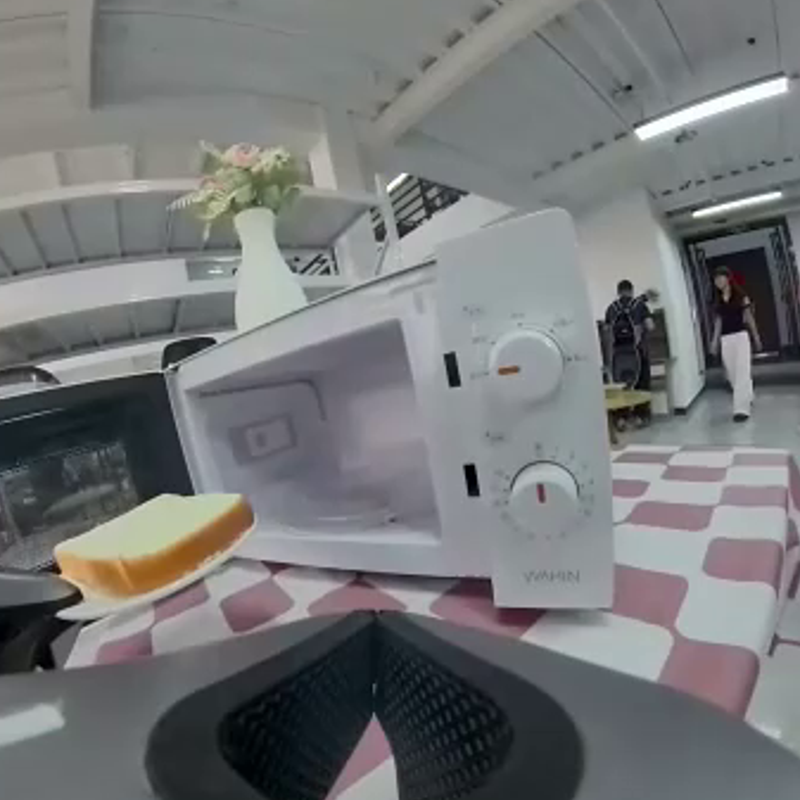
**Judging by the image, how wide do you think the control dial at column 528, row 364 is in cm?**
Roughly 3.9 centimeters.

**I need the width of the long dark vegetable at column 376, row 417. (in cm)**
This photo doesn't show any long dark vegetable.

